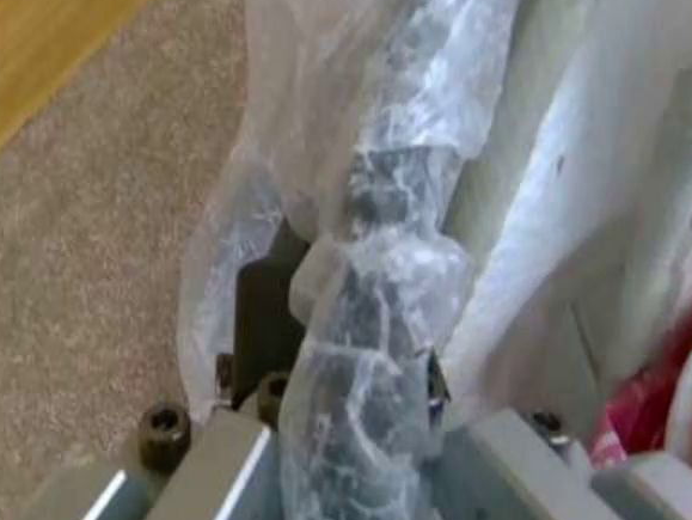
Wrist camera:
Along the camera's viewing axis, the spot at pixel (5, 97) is 34 cm out.
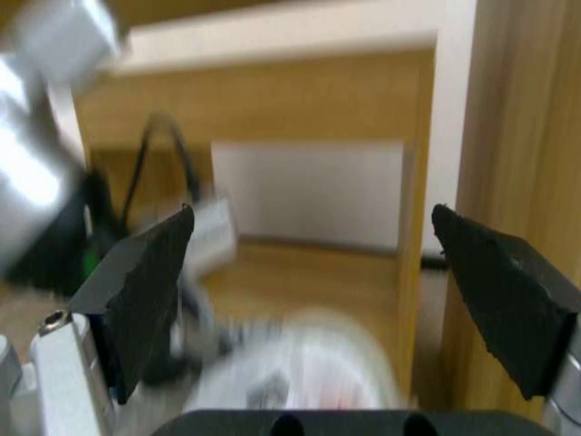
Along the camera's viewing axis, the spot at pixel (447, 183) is 87 cm out.
